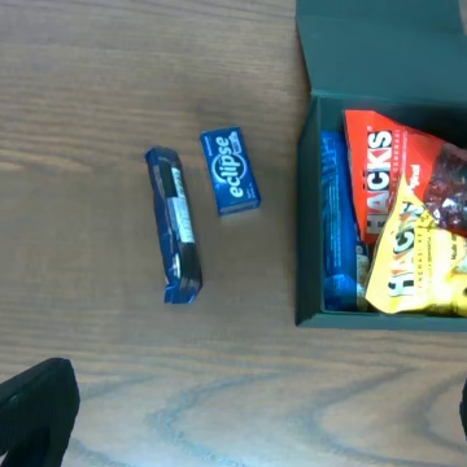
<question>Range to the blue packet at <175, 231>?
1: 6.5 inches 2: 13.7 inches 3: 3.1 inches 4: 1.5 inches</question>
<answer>2</answer>
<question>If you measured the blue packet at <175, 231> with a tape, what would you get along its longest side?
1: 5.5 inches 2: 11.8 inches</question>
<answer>1</answer>
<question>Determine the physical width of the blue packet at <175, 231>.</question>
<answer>1.1 inches</answer>
